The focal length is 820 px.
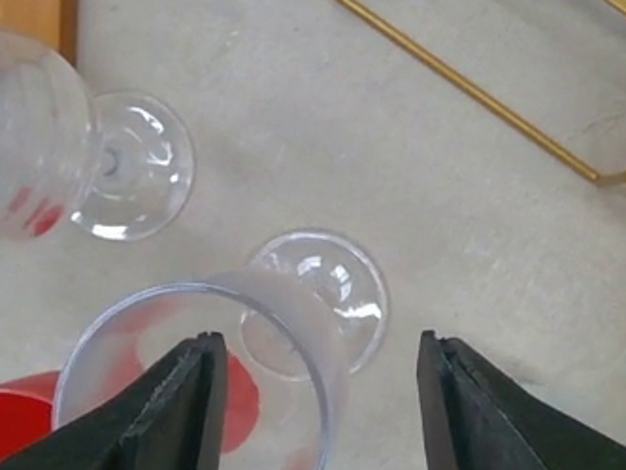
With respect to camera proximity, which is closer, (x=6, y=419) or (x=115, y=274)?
(x=6, y=419)

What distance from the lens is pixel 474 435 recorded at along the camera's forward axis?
0.099 m

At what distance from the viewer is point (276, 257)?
0.366m

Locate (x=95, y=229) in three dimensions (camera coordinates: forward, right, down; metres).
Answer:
(0.374, -0.099, -0.003)

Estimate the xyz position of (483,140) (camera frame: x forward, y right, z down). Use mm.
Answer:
(355, 75, -41)

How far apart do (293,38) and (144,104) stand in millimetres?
74

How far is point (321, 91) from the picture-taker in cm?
36.2

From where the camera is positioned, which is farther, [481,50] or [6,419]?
[481,50]

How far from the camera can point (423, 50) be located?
1.163ft

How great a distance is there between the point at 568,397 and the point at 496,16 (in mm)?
168

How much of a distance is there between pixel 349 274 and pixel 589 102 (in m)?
0.128

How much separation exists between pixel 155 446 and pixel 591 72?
30.6 centimetres

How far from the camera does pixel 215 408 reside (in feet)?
0.408

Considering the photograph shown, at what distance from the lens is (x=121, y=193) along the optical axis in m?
0.373

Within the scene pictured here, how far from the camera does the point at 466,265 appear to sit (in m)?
0.357

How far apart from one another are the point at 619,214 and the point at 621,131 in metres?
0.036

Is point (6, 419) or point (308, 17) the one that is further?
point (308, 17)

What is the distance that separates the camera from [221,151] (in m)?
0.367

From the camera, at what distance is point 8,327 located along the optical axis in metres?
0.380

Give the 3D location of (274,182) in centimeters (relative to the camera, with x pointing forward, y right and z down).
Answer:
(36.5, -1.7, -2.4)

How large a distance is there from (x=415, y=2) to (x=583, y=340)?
16.4cm
